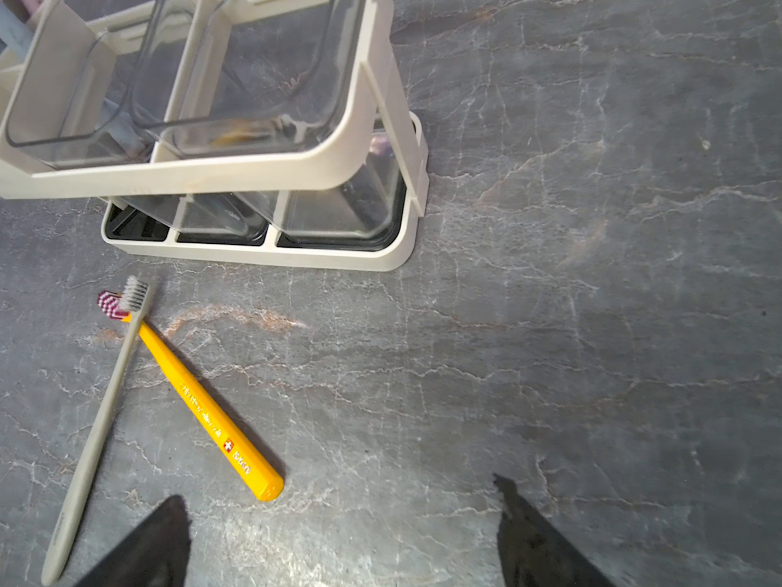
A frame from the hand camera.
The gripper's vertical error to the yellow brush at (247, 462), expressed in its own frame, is 6 centimeters down.
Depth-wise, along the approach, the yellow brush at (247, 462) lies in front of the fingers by 8 centimeters.
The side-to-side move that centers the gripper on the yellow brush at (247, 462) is 5 centimeters left.
